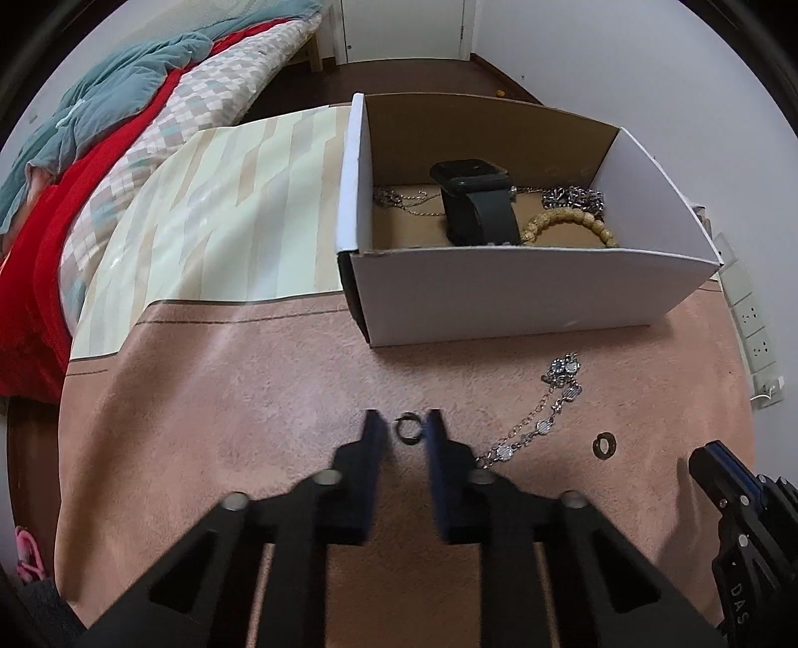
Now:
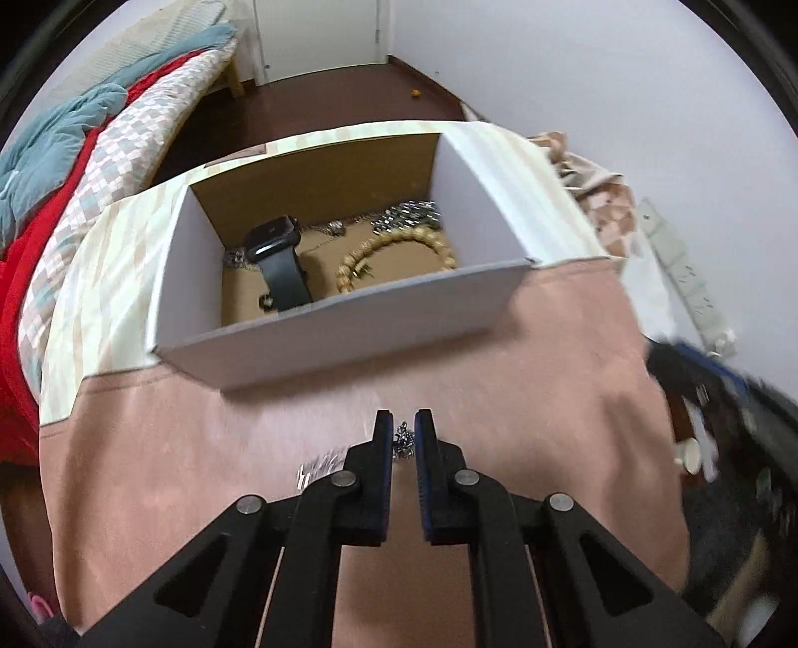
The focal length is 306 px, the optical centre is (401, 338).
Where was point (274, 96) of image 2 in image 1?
[354, 77]
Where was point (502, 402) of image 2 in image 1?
[661, 398]
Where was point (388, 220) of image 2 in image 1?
[557, 199]
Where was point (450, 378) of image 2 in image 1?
[624, 366]
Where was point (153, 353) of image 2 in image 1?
[346, 255]
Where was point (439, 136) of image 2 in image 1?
[617, 131]
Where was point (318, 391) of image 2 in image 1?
[503, 359]
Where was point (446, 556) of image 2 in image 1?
hidden
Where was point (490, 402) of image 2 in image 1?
[652, 396]
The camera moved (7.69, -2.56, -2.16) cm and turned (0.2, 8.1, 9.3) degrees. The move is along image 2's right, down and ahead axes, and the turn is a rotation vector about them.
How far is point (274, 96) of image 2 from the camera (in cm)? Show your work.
Match in image 1: (354, 77)
Lens distortion: too large to triangulate
Estimated depth ≈ 125.5 cm
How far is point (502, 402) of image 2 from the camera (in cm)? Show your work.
Match in image 1: (661, 398)
Lens distortion: too large to triangulate
Estimated depth ≈ 17.1 cm
